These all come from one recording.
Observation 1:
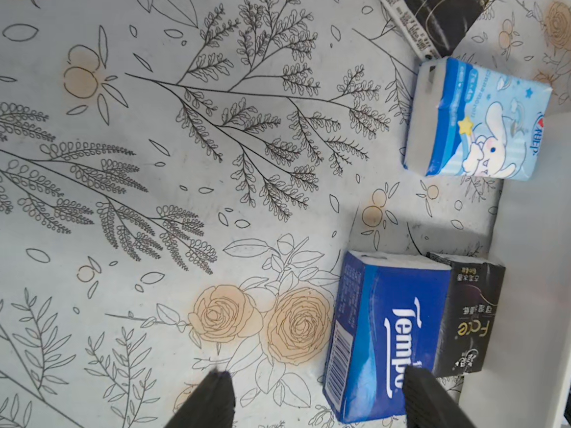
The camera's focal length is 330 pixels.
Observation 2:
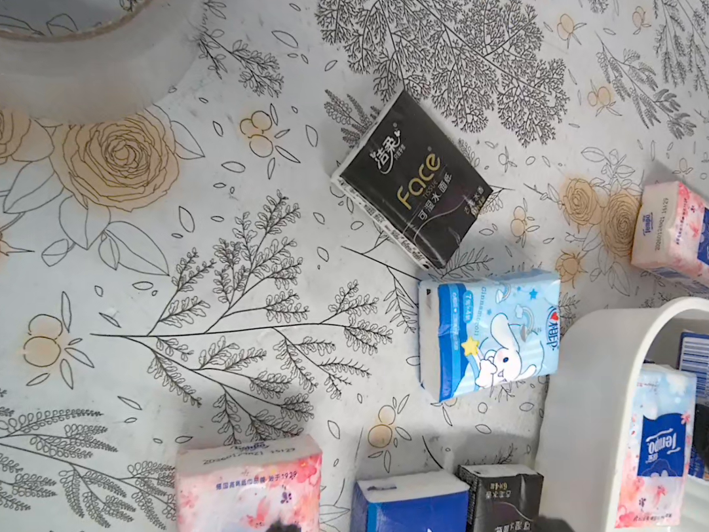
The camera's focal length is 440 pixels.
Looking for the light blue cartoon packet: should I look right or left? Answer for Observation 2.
Right
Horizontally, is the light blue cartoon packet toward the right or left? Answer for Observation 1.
Right
